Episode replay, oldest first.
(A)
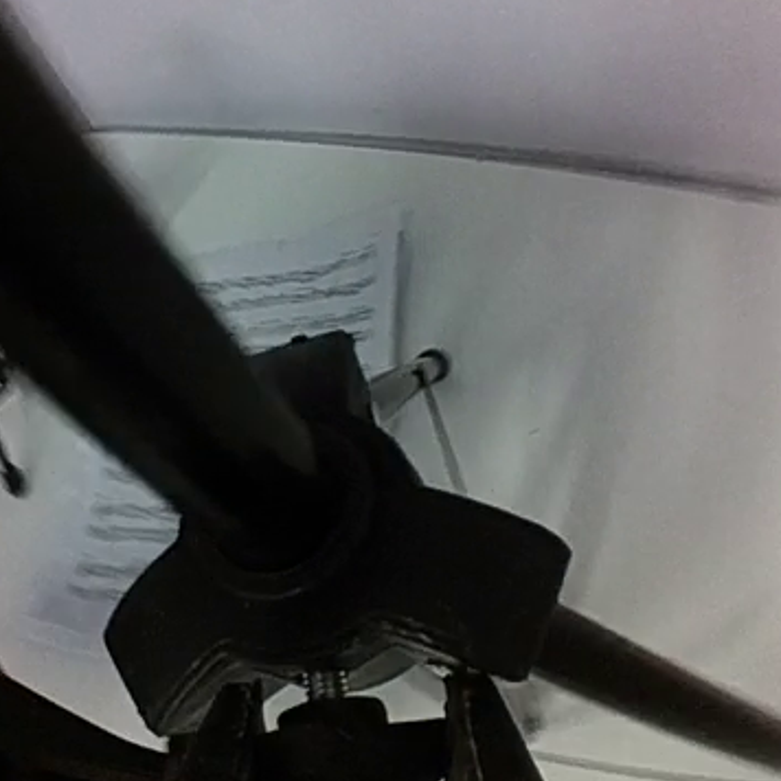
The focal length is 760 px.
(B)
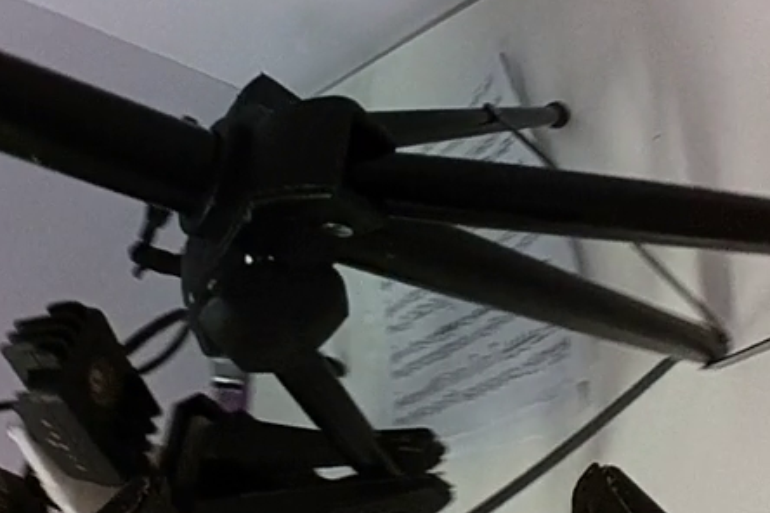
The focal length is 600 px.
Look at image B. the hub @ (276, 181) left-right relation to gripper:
left
